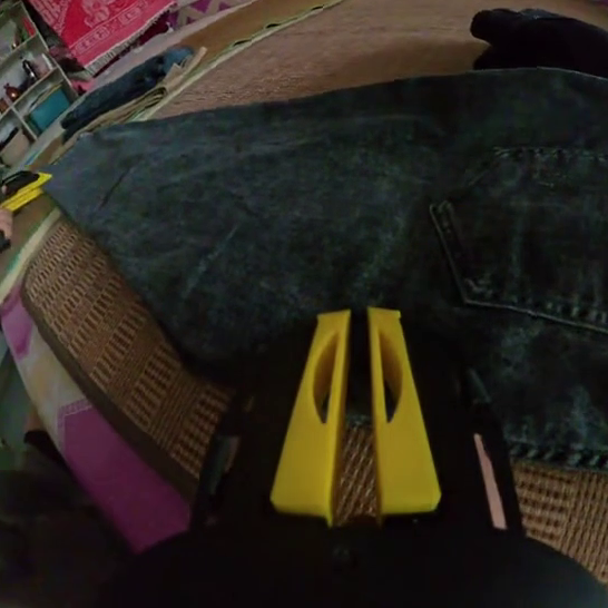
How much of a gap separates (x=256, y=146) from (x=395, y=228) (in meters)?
0.200

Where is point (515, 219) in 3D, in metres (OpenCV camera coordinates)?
(0.129, -0.055, 0.164)

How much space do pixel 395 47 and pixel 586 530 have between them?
63.8cm

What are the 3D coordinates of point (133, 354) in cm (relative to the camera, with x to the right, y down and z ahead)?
(-14.8, 4.1, 25.3)

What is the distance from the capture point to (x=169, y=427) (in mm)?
208

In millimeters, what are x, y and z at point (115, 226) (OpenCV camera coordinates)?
(-217, -87, 326)

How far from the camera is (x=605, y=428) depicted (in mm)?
99

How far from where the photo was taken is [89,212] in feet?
1.235

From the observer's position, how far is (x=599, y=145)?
6.19 inches

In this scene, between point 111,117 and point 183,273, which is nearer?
point 183,273

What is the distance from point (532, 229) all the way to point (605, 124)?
13.9 centimetres

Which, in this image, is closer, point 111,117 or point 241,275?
point 241,275

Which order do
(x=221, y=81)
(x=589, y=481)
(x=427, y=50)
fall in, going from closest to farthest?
(x=589, y=481), (x=427, y=50), (x=221, y=81)

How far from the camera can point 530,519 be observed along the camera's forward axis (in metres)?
0.107

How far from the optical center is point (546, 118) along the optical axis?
180mm

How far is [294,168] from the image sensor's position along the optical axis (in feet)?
0.905

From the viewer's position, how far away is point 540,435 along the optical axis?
0.371ft

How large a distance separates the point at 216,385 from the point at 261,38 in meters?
0.871

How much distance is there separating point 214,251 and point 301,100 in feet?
0.728

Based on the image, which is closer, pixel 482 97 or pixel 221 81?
pixel 482 97

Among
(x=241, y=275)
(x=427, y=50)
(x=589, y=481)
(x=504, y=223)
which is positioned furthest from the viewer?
(x=427, y=50)

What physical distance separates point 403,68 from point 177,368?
18.00 inches

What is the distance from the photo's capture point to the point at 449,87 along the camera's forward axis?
0.225 m
